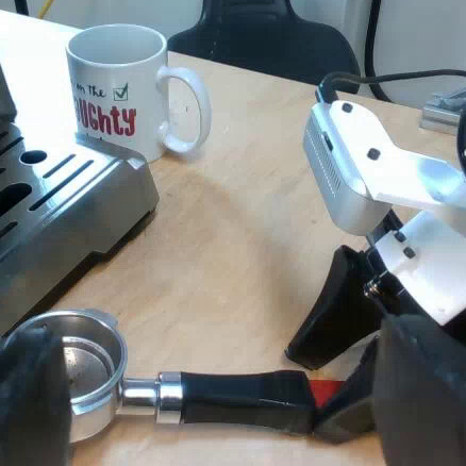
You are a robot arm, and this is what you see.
How wide does the hand have to open to take the white mug?
(1) 16 centimetres
(2) 5 centimetres
(3) 7 centimetres
(4) 11 centimetres
4
Roughly how far is the black chair @ (254, 9) from the white mug @ (127, 87) in the actual scene?
(1) 17 centimetres
(2) 77 centimetres
(3) 36 centimetres
(4) 8 centimetres
2
Depth estimate for the metal holder, please.
(1) 17 centimetres
(2) 33 centimetres
2
Give the depth of the white mug relative to the camera.
(1) 158 centimetres
(2) 89 centimetres
(3) 50 centimetres
3
Quick one: depth of the black chair?
(1) 62 centimetres
(2) 119 centimetres
(3) 230 centimetres
2
